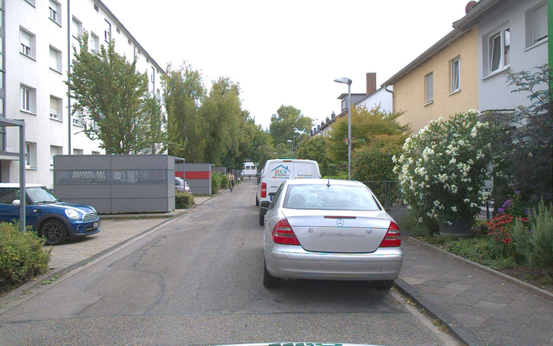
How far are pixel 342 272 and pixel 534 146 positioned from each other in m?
4.56

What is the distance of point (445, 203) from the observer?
9487 mm

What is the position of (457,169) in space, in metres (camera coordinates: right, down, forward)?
(3.45, -0.01, 9.06)

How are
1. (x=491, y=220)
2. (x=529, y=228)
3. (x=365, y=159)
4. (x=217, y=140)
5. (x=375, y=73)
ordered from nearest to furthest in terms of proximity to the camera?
(x=529, y=228) < (x=491, y=220) < (x=365, y=159) < (x=375, y=73) < (x=217, y=140)

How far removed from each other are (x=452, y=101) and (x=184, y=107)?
3595 cm

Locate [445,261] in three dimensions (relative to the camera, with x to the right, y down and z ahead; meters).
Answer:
(2.72, 1.43, 7.68)

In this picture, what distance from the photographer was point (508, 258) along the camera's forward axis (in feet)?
22.6

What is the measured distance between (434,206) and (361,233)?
181 inches

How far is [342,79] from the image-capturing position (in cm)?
1582

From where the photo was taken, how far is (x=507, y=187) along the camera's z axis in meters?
9.11

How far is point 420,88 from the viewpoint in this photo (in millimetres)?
20394

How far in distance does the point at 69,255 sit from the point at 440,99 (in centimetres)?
1426

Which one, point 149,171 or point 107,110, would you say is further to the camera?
point 107,110

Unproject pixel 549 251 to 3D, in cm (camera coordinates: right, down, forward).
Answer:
(347, 100, 601)

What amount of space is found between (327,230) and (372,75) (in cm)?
3540

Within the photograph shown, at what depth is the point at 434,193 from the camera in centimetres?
967

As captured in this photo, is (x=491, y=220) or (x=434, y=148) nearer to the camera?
(x=491, y=220)

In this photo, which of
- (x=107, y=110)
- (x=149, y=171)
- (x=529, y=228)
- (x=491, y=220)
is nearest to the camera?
(x=529, y=228)

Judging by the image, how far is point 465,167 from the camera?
8.82 meters

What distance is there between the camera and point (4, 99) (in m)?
22.2

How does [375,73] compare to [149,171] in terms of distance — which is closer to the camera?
[149,171]

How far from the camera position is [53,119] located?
28156 mm

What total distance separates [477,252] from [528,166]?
1.59 meters
